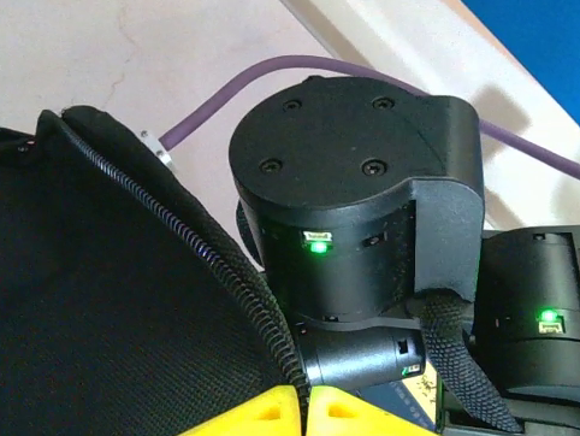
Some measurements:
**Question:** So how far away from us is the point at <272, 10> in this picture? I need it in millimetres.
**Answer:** Around 605 mm

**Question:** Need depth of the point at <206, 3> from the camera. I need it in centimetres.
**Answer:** Around 54.6 cm

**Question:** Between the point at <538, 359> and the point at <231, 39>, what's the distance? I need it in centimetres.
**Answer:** Around 48.1 cm

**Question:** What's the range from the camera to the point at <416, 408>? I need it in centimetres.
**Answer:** Around 37.6 cm

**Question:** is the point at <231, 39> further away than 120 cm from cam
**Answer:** No

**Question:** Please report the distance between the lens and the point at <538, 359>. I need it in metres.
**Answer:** Around 0.148 m

